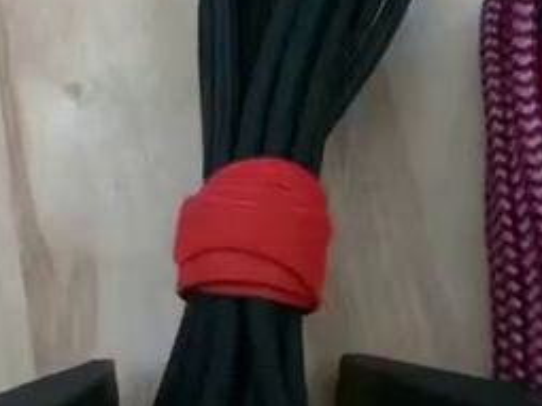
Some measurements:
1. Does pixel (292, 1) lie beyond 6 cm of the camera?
yes
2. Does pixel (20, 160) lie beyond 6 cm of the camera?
yes
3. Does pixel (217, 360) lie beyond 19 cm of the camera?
no
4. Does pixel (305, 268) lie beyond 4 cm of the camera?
yes
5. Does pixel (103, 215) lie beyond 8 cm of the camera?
yes
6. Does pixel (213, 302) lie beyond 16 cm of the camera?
no
